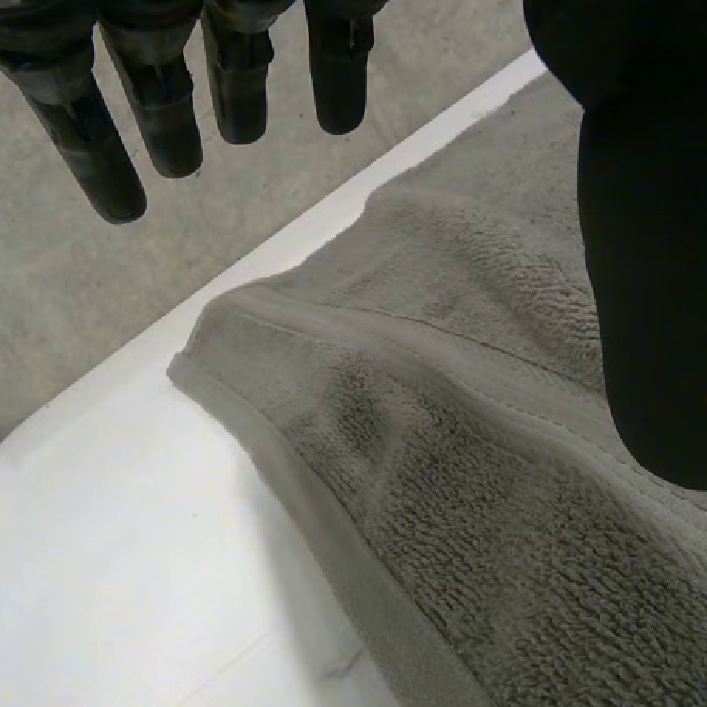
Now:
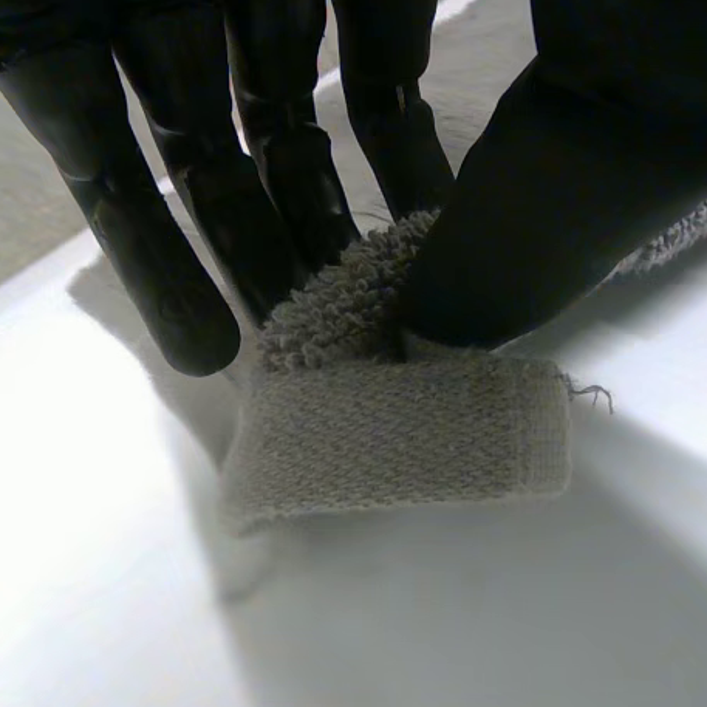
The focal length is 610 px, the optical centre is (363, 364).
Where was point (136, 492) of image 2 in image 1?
[247, 571]
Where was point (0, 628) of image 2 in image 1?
[145, 689]
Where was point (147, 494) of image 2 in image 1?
[257, 573]
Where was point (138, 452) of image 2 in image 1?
[244, 534]
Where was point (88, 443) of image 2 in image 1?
[199, 524]
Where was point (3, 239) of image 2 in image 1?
[98, 325]
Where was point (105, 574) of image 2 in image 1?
[229, 643]
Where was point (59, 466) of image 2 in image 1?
[176, 545]
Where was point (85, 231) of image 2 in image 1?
[168, 313]
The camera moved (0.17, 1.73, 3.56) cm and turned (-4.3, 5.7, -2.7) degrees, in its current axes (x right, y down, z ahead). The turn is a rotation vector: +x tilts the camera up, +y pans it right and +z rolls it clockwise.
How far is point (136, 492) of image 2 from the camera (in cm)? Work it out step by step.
Same point in image 1: (247, 571)
Lens distortion: small
With the camera's turn undone = (247, 571) rotated by (4.3, -5.7, 2.7) degrees = (177, 518)
Shift in x = 177 - 136 = 41 px
Pixels from centre = 177 - 363 = -186 px
Depth = (focal length * move right - pixels from centre * move ahead) / shift = (610 * 0.17 - (-186) * 3.56) / 41 = (103.7 - (-662.16)) / 41 = 765.86 / 41 = 18.7 cm
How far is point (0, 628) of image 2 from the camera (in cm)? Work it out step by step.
Same point in image 1: (145, 689)
Lens distortion: small
With the camera's turn undone = (145, 689) rotated by (4.3, -5.7, 2.7) degrees = (69, 633)
Shift in x = 69 - 0 = 69 px
Pixels from centre = 69 - 363 = -294 px
Depth = (focal length * move right - pixels from centre * move ahead) / shift = (610 * 0.17 - (-294) * 3.56) / 69 = (103.7 - (-1046.64)) / 69 = 1150.34 / 69 = 16.7 cm
